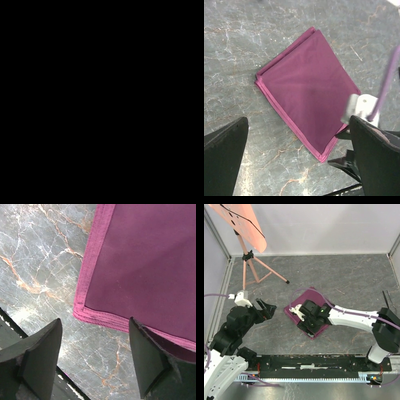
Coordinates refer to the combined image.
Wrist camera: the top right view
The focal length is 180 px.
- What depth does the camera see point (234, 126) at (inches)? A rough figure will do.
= 5
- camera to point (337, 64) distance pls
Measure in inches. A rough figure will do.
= 20
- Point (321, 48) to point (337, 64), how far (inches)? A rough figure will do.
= 3
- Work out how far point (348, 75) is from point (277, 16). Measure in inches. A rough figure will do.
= 10
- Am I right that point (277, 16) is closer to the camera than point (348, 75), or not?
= yes
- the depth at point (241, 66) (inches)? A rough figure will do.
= 14
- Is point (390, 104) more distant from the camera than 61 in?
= no
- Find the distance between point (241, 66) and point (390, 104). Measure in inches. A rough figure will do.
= 21
